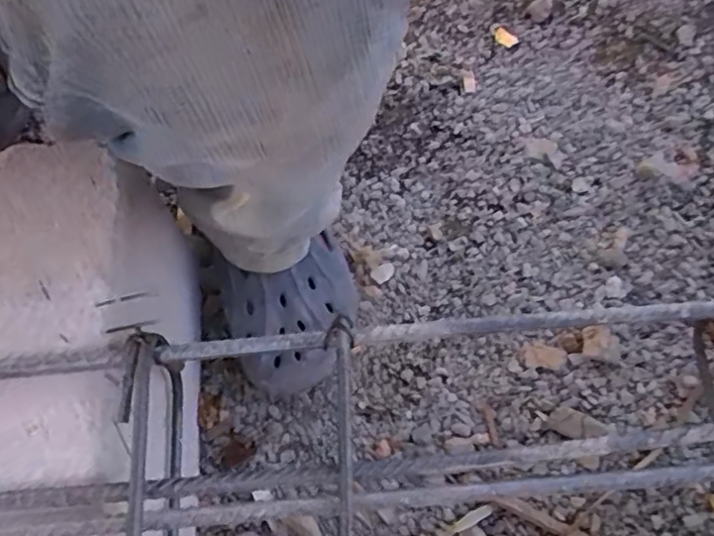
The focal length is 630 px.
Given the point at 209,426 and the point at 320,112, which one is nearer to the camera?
the point at 320,112

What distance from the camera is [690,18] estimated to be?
0.67 metres

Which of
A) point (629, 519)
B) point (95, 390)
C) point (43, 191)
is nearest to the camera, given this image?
point (95, 390)

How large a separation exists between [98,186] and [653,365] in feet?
1.52

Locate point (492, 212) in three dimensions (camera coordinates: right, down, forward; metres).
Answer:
(0.130, -0.053, 0.604)

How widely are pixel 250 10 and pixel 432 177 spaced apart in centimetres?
47.0

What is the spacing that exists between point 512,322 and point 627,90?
1.393ft

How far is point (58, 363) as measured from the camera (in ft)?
1.13

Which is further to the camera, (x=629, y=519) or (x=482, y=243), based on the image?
(x=482, y=243)

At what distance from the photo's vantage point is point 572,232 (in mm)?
592

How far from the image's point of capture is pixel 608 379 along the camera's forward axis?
1.768ft

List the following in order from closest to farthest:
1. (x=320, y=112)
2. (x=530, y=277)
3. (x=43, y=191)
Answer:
(x=320, y=112)
(x=43, y=191)
(x=530, y=277)

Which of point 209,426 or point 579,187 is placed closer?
point 209,426

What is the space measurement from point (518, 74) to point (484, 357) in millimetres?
299

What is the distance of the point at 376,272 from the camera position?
1.915 feet

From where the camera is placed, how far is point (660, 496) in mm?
504

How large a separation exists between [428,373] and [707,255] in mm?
286

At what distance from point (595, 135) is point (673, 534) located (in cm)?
37.3

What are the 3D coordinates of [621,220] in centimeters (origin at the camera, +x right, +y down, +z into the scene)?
(25.0, -4.5, 58.8)

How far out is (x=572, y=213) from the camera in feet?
1.96

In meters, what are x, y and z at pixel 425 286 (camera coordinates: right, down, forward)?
(0.063, 0.017, 0.580)

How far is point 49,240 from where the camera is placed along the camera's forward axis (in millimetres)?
382

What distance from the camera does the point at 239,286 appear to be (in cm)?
51.6
